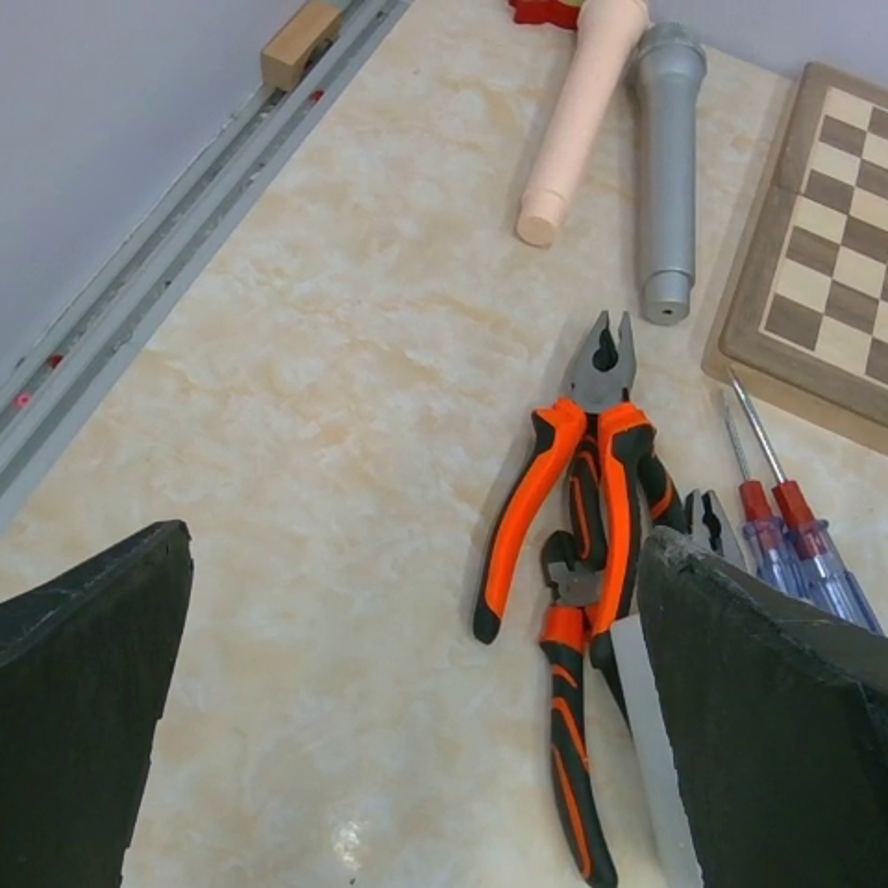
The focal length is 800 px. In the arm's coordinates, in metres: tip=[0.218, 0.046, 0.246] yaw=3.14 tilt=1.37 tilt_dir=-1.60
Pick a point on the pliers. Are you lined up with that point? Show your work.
Pliers: at (581, 502)
Spot straight below the gripper: (338, 737)
Offset right in the picture ≈ 0.112 m
Offset up in the picture ≈ 0.107 m
Picture right, in the arm's axes = (cos(yaw), sin(yaw)) = (cos(3.14), sin(3.14)) = (-1.000, 0.002)
Picture up, in the arm's axes = (-sin(yaw), cos(yaw)) = (-0.002, -1.000)
Move = offset right · picture right + offset up · picture up = 0.112 · (-1.000, 0.002) + 0.107 · (-0.002, -1.000) = (-0.112, -0.107) m
Target = tip + move = (0.218, 0.046) + (-0.112, -0.107) = (0.106, -0.061) m
Length of the move = √((-0.112)² + (-0.107)²) = 0.155 m
Lined up (within 0.02 m)? 0.155 ≥ 0.02, so no
